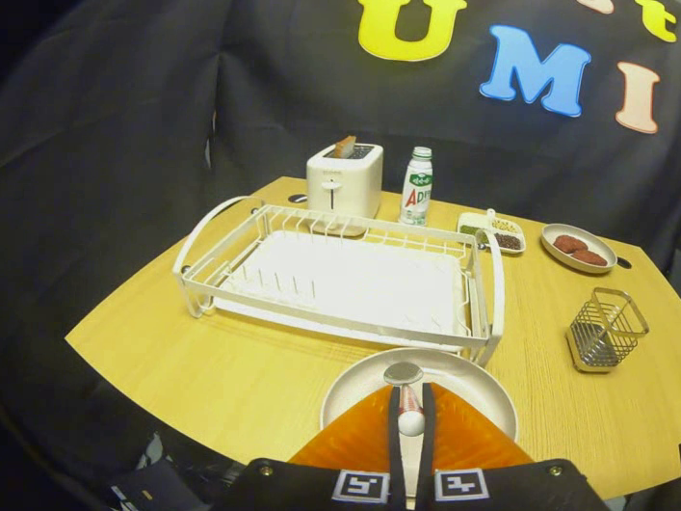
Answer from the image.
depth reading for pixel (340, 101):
81.5 centimetres
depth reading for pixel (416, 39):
67.4 centimetres
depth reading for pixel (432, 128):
79.5 centimetres
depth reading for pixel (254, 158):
96.5 centimetres
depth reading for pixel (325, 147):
89.4 centimetres
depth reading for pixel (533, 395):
26.6 centimetres
